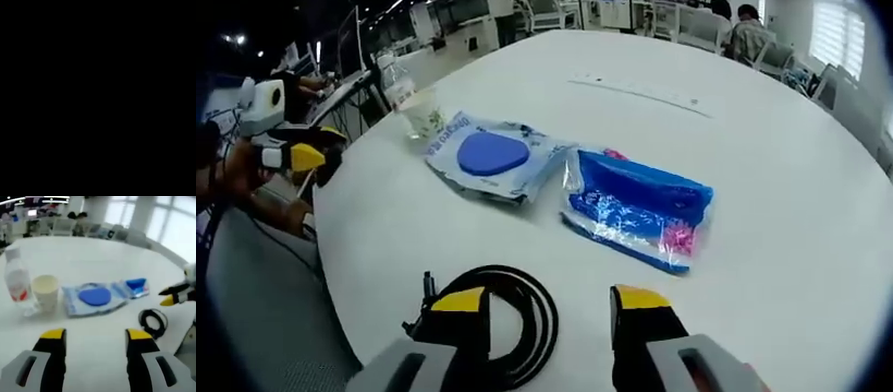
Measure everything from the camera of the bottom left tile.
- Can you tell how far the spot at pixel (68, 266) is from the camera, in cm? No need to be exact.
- That's 44 centimetres.
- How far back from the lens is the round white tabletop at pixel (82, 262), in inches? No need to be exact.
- The camera is 20 inches from the round white tabletop at pixel (82, 262).
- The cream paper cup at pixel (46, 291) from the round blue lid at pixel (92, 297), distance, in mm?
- 150 millimetres
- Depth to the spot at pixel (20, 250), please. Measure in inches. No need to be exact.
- I'd say 19 inches.
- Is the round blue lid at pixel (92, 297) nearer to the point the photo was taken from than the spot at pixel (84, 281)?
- Yes
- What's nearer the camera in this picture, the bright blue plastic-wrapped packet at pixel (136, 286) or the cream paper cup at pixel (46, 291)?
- Looks like the cream paper cup.
